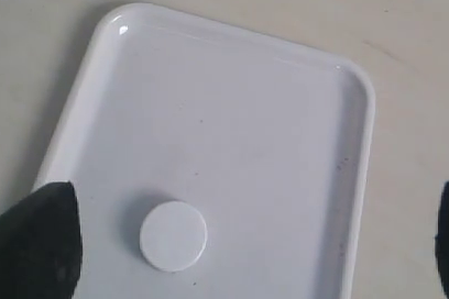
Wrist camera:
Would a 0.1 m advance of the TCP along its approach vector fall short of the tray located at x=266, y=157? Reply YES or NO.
YES
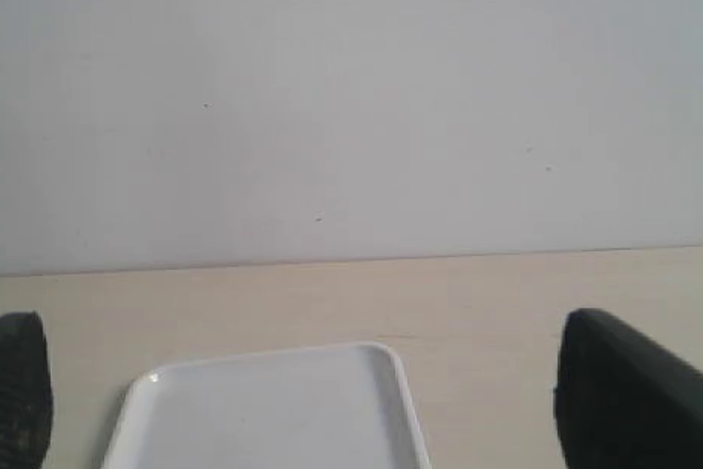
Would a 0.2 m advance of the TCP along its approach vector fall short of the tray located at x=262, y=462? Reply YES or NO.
YES
